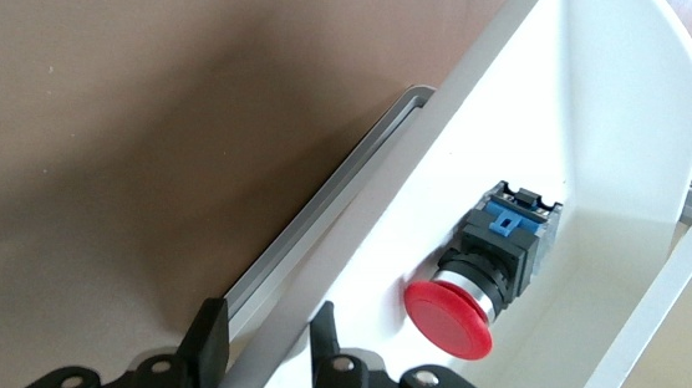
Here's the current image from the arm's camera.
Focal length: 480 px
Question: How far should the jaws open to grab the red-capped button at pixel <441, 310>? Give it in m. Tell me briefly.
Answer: The estimated width of the red-capped button at pixel <441, 310> is 0.042 m.

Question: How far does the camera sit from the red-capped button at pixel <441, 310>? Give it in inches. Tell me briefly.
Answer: Looking through the camera, the red-capped button at pixel <441, 310> is about 8.3 in away.

